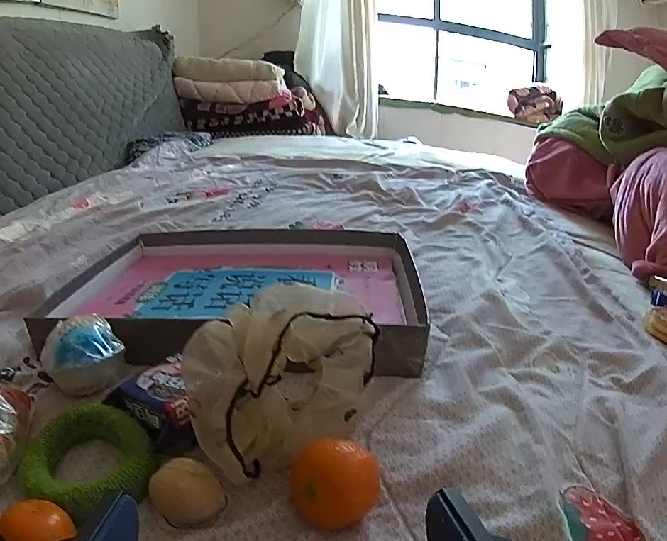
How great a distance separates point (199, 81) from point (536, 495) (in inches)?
84.14

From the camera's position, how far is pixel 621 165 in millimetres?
791

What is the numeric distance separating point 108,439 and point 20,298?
287 mm

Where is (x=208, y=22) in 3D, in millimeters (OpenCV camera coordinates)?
(-778, -1786, 2602)

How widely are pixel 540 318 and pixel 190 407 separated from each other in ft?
1.086

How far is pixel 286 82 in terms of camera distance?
2.219m

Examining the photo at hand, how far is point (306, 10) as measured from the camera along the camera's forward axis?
249.5cm

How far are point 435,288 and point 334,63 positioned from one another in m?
2.559

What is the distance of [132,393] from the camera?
208mm

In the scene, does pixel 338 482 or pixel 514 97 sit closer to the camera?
pixel 338 482

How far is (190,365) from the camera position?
7.41 inches

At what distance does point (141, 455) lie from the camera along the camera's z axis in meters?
0.181

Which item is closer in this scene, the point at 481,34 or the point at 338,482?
the point at 338,482

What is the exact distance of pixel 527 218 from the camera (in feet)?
2.147

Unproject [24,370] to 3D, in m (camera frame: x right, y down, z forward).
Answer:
(-0.225, 0.061, 0.255)

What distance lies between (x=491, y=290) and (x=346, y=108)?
2483 mm

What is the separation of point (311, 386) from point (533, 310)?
281 mm

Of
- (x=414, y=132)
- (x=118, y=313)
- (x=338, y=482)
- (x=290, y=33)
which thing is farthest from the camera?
(x=414, y=132)

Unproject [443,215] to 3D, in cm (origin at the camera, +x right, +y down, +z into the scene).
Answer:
(16.9, -8.9, 65.9)

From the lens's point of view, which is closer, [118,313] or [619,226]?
[118,313]

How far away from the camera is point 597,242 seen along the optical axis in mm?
699

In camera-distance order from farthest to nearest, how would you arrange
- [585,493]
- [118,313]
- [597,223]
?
[597,223] > [118,313] > [585,493]

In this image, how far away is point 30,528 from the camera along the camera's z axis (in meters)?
0.119
